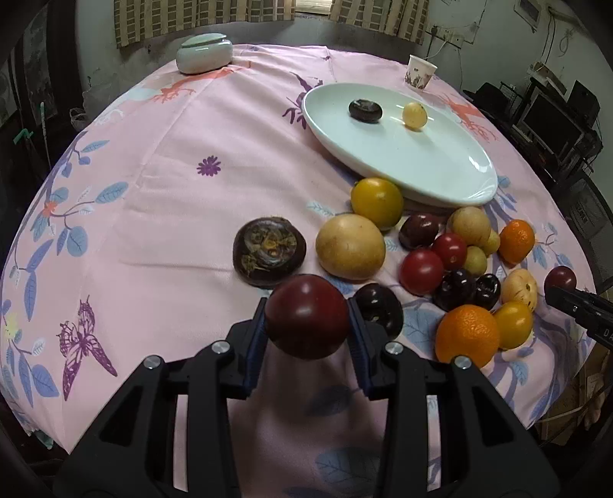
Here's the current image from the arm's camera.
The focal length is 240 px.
Query: Pushing the paper cup from its left side in the image, would it travel toward the middle or the edge of the photo?
Result: the edge
Query: Would a block dropped immediately to the image-right of the small yellow fruit at column 414, row 114 crowd the space between the small yellow fruit at column 414, row 114 and the lidded pale ceramic jar?
Result: no
Query: If this photo were rotated 180 degrees, would the paper cup end up to the right or left of the lidded pale ceramic jar?
Result: left
Query: If a spotlight crossed the photo starting at the left edge, would it light the white oval plate at column 421, row 168 after or before lighting the centre?
Result: after
Query: Suppose the robot wants the small yellow fruit at column 414, row 114 dead centre in its view. Should it rotate the camera left or right?
Result: right
